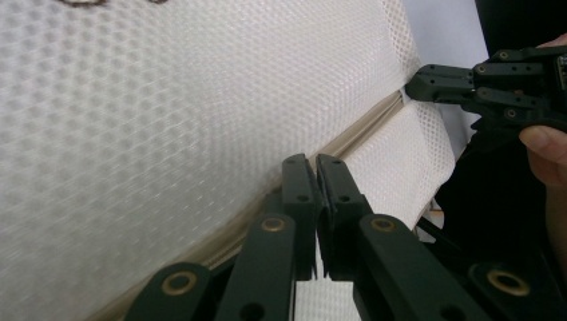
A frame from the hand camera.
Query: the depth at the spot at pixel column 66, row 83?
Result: 8.8 cm.
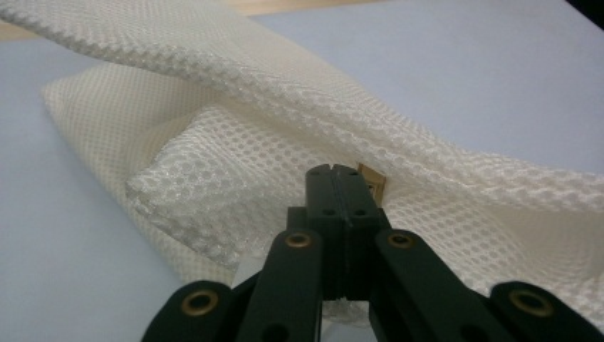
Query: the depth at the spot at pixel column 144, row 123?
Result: 23.3 cm.
